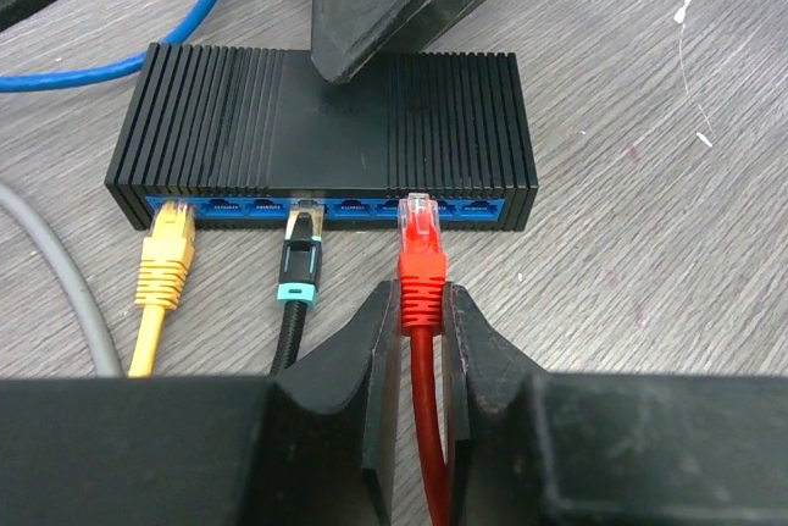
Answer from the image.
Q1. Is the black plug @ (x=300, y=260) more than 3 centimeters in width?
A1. no

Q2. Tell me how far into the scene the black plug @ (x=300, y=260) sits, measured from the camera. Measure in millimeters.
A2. 167 millimeters

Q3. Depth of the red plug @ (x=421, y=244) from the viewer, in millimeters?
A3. 147 millimeters

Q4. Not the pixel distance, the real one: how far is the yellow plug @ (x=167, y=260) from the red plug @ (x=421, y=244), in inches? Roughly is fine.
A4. 3 inches

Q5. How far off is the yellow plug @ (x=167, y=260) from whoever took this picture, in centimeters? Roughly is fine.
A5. 16 centimeters

